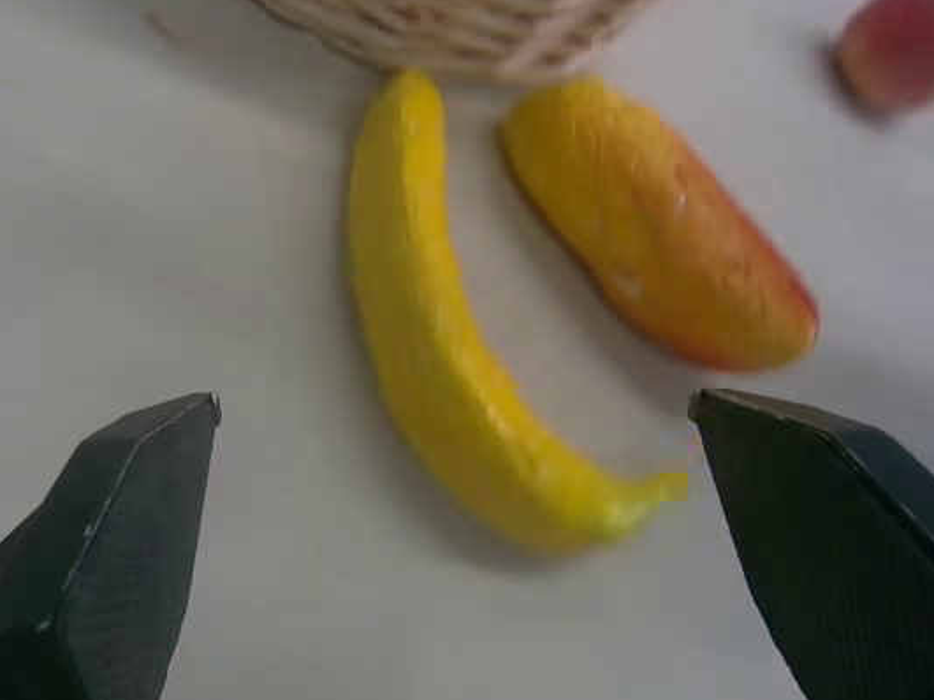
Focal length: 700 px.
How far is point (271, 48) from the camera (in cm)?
21.8
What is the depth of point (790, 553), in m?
0.078
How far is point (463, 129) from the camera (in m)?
0.233
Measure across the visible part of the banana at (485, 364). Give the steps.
Real size: about 12.4 cm
Opposite edges: (354, 161), (601, 543)
Size in pixels = sqrt((601 - 354)^2 + (543 - 161)^2) = 455 px
